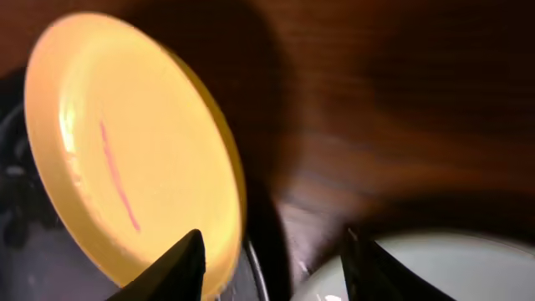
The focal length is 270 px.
Operator: By how much should the gripper move forward to bring its tips level with the yellow plate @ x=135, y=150? Use a full sentence.
Robot: The axial distance from the jaws to the yellow plate is 108 mm.
Operator: Lateral offset, tool tip to the yellow plate? Use a full sentence.
Robot: With respect to the gripper tips, the lateral displacement of the yellow plate is 96 mm left.
